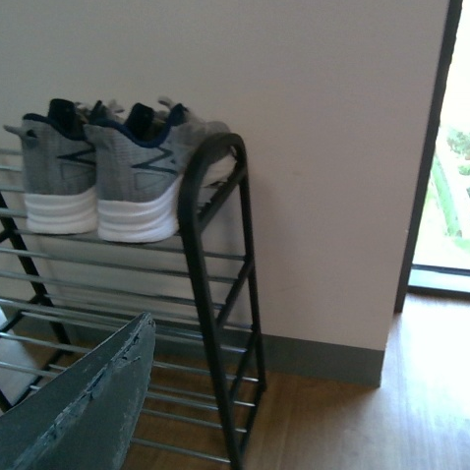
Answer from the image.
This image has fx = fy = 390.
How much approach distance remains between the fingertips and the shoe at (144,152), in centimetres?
roughly 28.5 cm
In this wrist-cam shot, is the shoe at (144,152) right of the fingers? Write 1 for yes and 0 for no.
0
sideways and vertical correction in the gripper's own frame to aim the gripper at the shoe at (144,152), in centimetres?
left 14.2 cm, then down 4.6 cm
